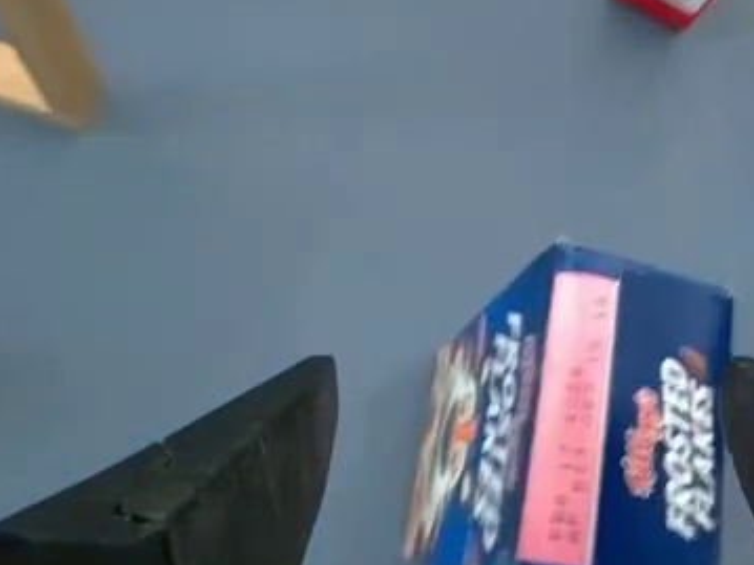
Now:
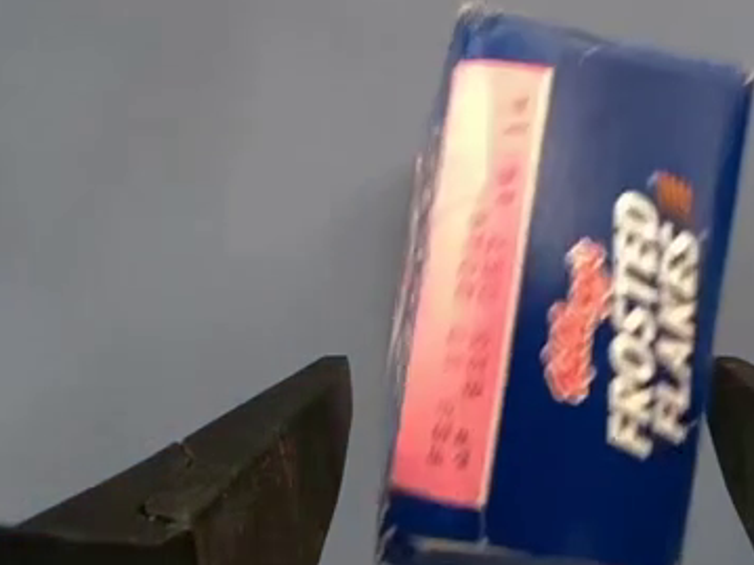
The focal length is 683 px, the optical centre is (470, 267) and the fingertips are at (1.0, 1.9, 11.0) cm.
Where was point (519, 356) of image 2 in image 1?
[607, 464]
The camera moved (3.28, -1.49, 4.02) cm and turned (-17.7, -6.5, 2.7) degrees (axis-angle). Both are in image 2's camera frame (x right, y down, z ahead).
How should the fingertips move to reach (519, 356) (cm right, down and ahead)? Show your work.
Match in image 1: (607, 464)
Lens distortion: small
Without the rotation = (607, 464) rotated by (17.7, 6.5, -2.7) degrees = (688, 242)
Disparity in x = 688 - 519 = 169 px
Pixels from centre = 688 - 470 = 218 px
Depth = (focal length · move right - pixels from centre · move ahead) / disparity = (683 · 3.28 - 218 · 4.02) / 169 = (2240.24 - 876.36) / 169 = 1363.88 / 169 = 8.1 cm
Right of the camera = (x - centre x) · depth / focal length = (519 - 470) · 8.1 / 683 = 0.6 cm
Down from the camera = (y - centre y) · depth / focal length = (356 - 267) · 8.1 / 683 = 1.1 cm
From the fingertips = (right, down, depth) - fingertips = (0.6, 1.1, 8.1) - (1.0, 1.9, 11.0) = (-0.4, -0.8, -2.9) cm
Between the fingers? maybe
